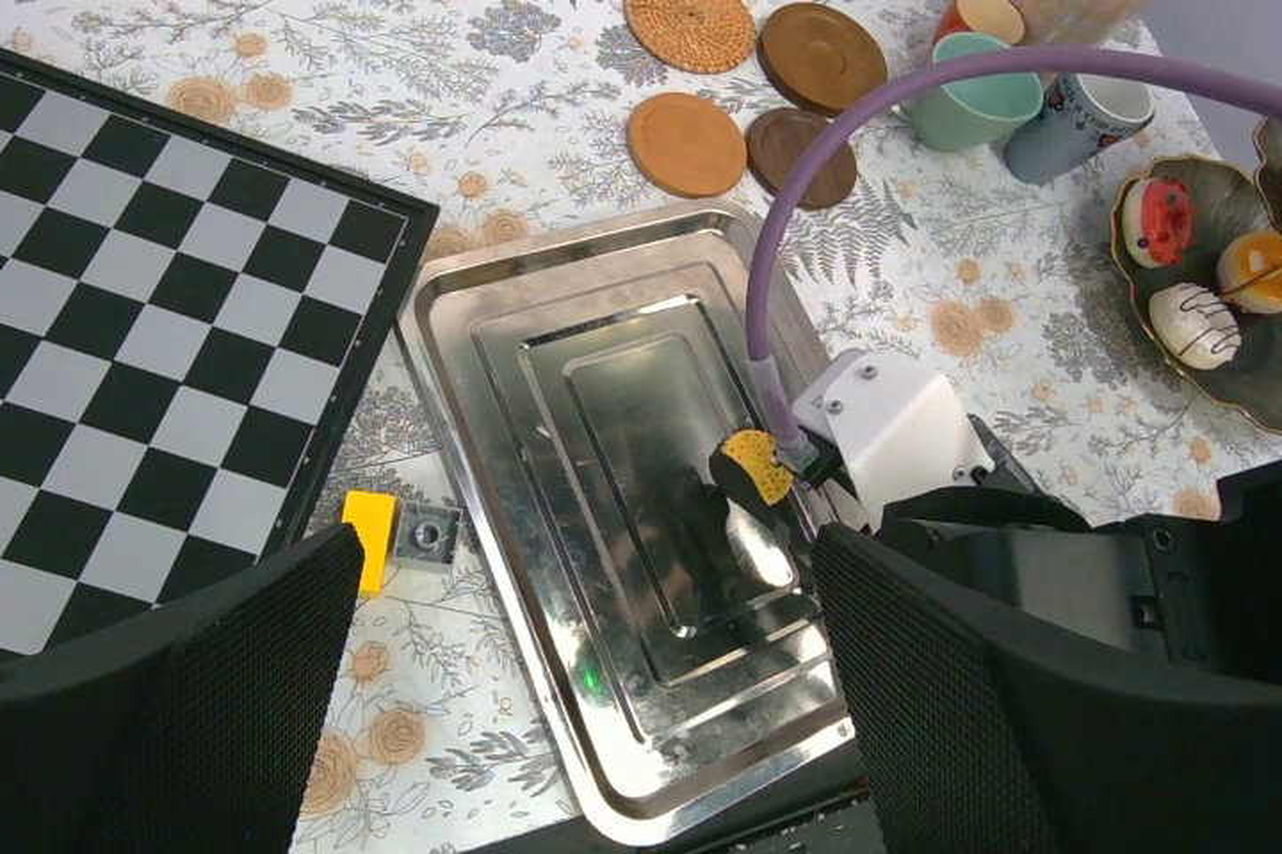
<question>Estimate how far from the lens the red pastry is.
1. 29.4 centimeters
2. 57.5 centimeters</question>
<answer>2</answer>
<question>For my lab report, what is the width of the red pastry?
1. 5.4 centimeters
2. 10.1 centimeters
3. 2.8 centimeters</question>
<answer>1</answer>
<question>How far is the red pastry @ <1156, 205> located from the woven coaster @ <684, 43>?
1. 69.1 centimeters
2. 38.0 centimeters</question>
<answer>2</answer>
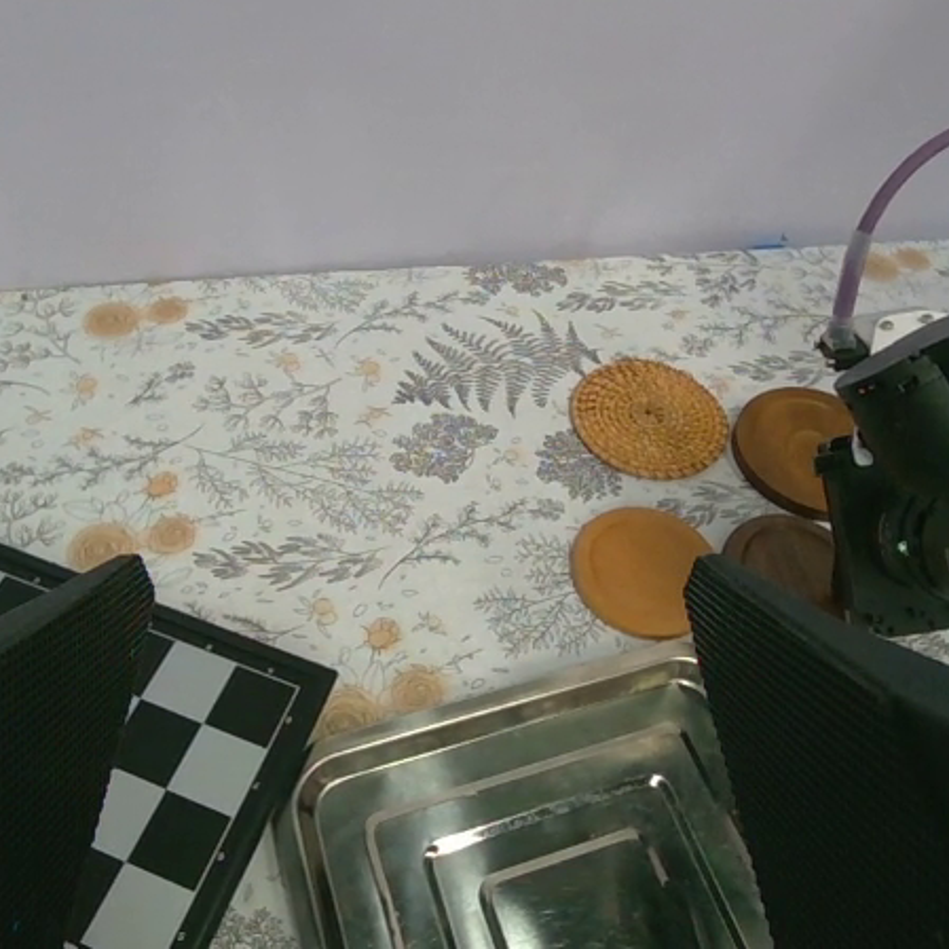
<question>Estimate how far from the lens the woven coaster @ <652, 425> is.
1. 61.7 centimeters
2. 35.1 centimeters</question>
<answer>1</answer>
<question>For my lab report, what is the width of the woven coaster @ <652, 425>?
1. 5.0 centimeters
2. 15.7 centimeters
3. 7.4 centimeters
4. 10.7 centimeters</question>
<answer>4</answer>
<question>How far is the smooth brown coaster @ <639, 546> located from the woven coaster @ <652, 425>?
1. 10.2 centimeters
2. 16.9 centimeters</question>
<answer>1</answer>
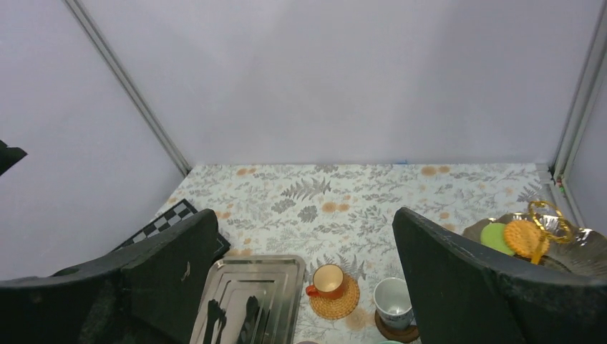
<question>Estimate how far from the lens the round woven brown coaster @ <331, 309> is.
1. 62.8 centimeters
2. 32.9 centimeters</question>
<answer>1</answer>
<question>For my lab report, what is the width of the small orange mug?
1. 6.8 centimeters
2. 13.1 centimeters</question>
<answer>1</answer>
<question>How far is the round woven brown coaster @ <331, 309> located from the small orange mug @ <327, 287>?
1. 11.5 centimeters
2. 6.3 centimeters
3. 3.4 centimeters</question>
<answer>2</answer>
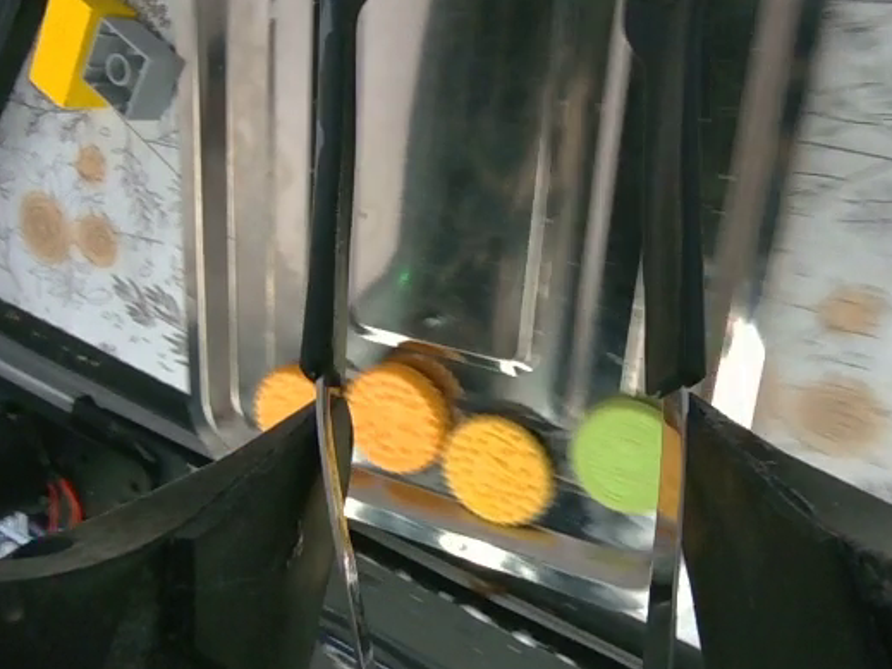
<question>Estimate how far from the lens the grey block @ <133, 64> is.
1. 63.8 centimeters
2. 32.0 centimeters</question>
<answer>2</answer>
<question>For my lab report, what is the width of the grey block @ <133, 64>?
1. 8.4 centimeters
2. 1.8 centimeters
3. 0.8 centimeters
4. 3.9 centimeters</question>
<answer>4</answer>
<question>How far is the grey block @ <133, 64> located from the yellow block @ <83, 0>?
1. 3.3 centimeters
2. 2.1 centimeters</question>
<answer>1</answer>
